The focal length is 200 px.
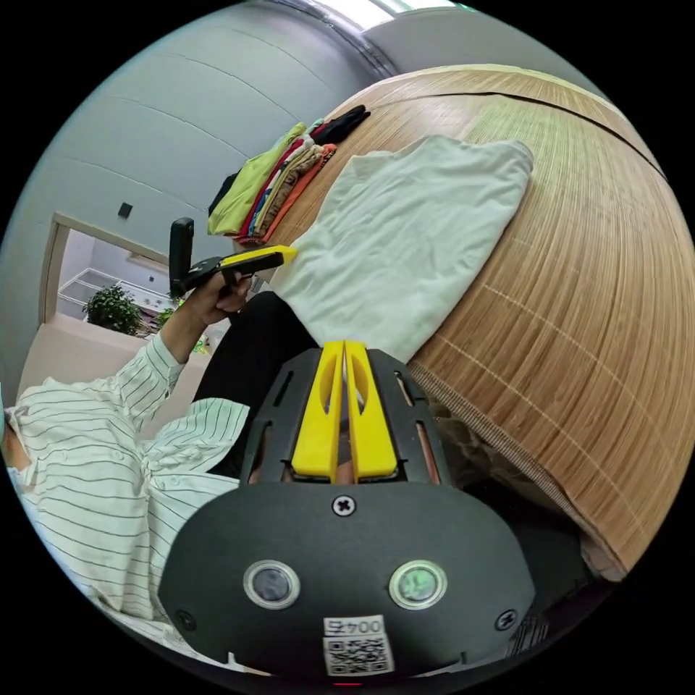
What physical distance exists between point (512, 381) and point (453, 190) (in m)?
0.248

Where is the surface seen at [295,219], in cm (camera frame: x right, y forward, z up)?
(-13.5, 43.2, 33.3)

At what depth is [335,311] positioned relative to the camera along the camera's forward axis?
9.90 inches

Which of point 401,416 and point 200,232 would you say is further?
point 200,232

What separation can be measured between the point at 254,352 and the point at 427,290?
0.288 m

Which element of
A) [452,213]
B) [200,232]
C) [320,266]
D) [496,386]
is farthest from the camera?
[200,232]

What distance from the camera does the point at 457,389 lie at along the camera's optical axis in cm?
16.5

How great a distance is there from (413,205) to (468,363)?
21.6cm

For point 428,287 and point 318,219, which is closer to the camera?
point 428,287

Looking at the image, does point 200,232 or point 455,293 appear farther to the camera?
point 200,232

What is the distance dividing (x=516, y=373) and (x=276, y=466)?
18.5 cm

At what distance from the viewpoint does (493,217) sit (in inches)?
6.33

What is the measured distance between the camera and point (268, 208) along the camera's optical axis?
451mm

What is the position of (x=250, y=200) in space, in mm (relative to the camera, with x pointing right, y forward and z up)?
(-270, 416, 412)

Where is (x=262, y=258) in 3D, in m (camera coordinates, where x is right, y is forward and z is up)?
(-0.132, 0.270, 0.142)

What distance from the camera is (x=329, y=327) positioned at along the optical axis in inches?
9.77

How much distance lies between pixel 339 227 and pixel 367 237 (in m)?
0.068

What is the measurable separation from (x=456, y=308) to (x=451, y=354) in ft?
0.152

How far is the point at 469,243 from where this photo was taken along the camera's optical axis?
0.576ft

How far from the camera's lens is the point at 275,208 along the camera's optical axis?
46.8 cm

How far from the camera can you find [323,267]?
294 millimetres

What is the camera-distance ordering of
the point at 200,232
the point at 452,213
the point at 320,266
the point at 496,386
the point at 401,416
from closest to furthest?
the point at 401,416 → the point at 496,386 → the point at 452,213 → the point at 320,266 → the point at 200,232

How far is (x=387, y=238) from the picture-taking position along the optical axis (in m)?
0.239
